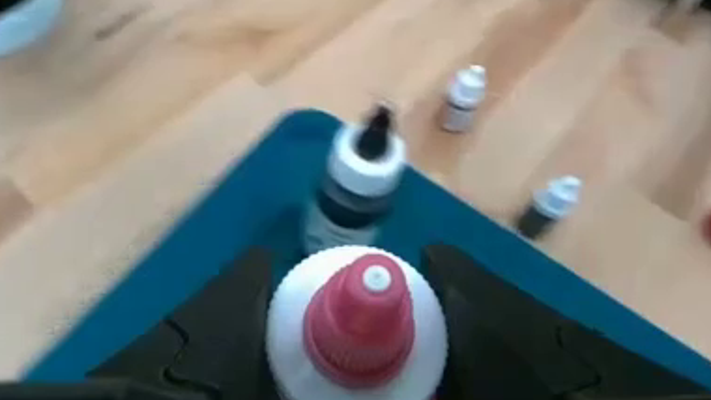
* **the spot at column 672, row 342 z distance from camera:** 27.0 centimeters
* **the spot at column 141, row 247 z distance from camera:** 30.2 centimeters
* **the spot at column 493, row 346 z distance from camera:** 7.5 centimeters
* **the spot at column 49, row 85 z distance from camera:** 34.1 centimeters
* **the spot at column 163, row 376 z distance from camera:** 6.0 centimeters
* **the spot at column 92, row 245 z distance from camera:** 29.7 centimeters
